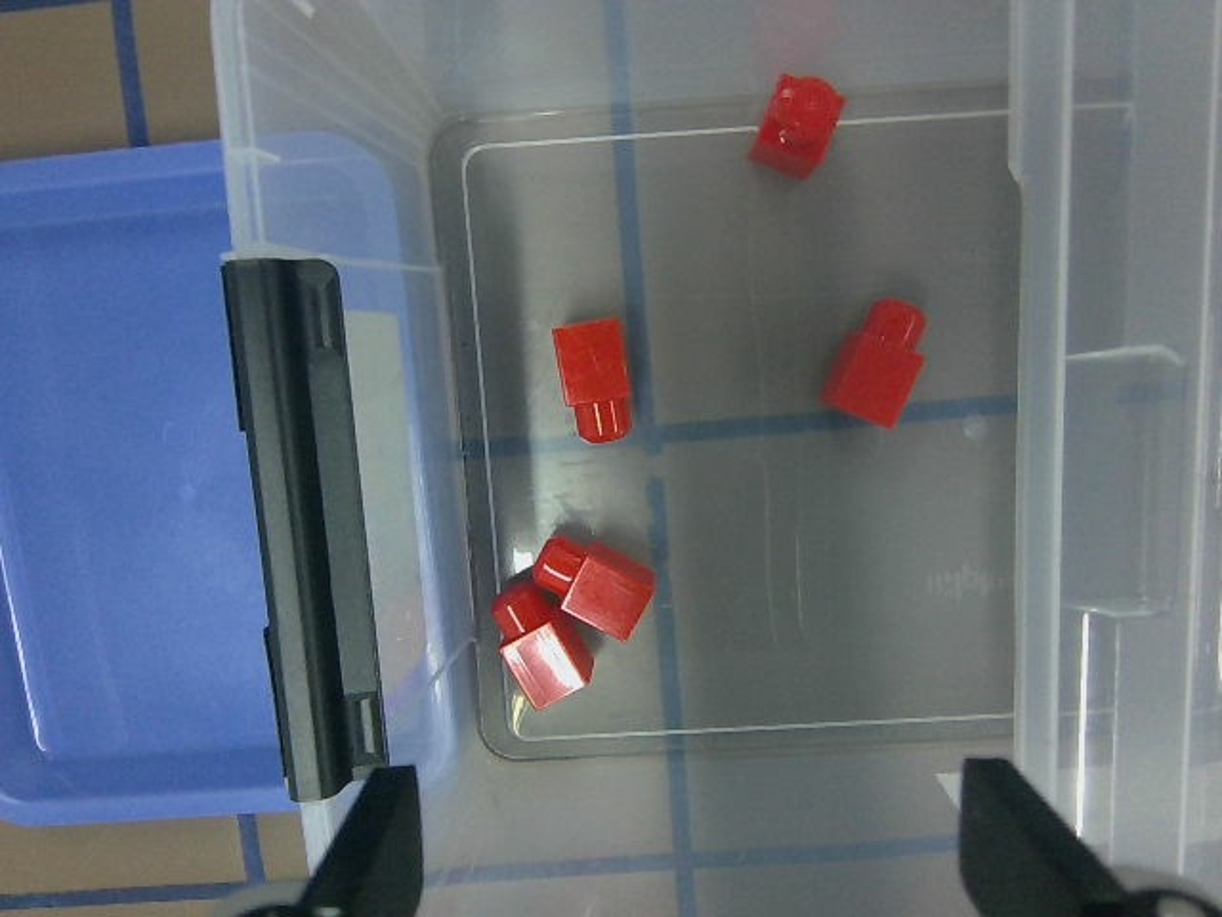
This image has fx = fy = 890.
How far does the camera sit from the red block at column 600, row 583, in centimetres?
about 42.0 cm

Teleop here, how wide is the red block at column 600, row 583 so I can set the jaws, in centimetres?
about 3.6 cm

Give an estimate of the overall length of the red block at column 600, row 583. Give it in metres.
about 0.057 m

